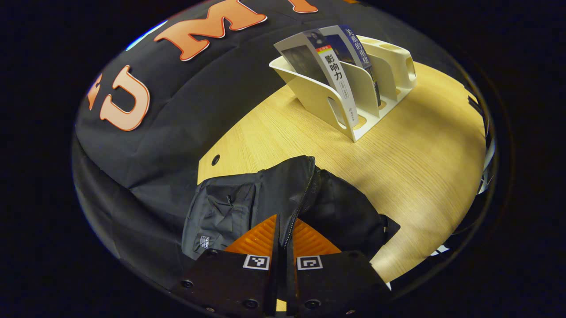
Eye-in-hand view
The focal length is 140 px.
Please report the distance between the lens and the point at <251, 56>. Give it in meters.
Roughly 0.40 meters
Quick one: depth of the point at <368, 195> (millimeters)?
Roughly 204 millimeters
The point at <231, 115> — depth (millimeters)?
Roughly 585 millimeters
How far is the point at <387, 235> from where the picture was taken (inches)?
Roughly 5 inches
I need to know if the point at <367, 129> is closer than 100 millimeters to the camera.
No
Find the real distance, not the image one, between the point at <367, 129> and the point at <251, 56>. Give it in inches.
Roughly 21 inches
